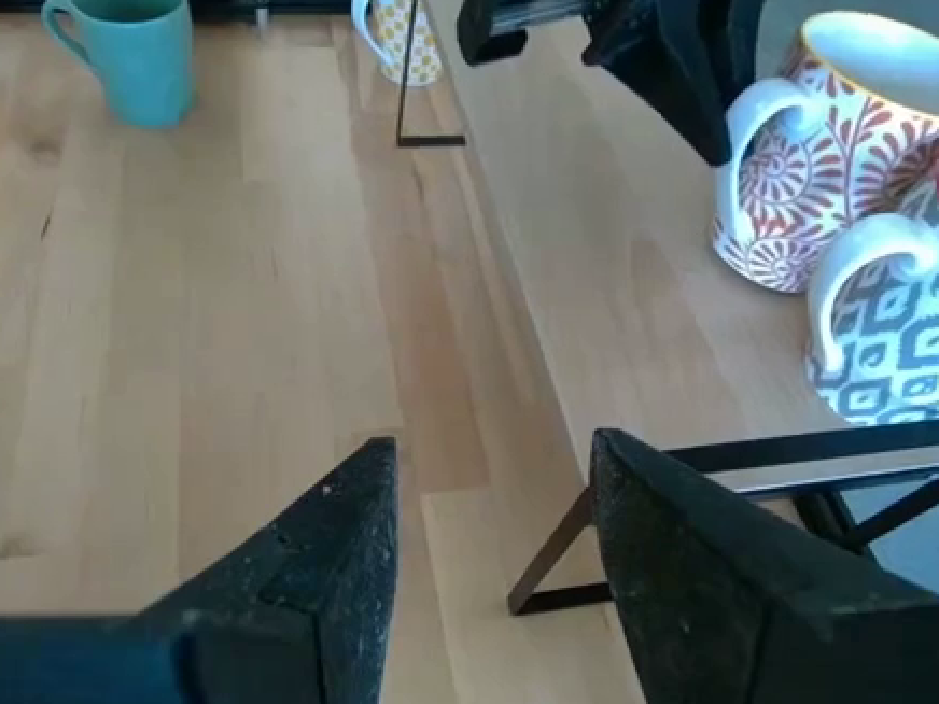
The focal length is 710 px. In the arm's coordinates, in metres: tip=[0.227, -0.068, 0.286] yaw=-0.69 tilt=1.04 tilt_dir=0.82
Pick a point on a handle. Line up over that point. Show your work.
Handle: pixel (886, 235)
Going straight down, the gripper lands: below the picture
Offset right in the picture ≈ 0.159 m
Offset up in the picture ≈ 0.134 m
Picture right, in the arm's axes = (cos(yaw), sin(yaw)) = (cos(-0.69), sin(-0.69)) = (0.771, -0.637)
Picture up, in the arm's axes = (-sin(yaw), cos(yaw)) = (0.637, 0.771)
Move = offset right × picture right + offset up × picture up = 0.159 × (0.771, -0.637) + 0.134 × (0.637, 0.771) = (0.208, 0.002) m
Target = tip + move = (0.227, -0.068) + (0.208, 0.002) = (0.435, -0.066) m
Distance to move = √(0.208² + 0.002²) = 0.208 m
Lined up already (within 0.02 m)? 0.208 ≥ 0.02, so no
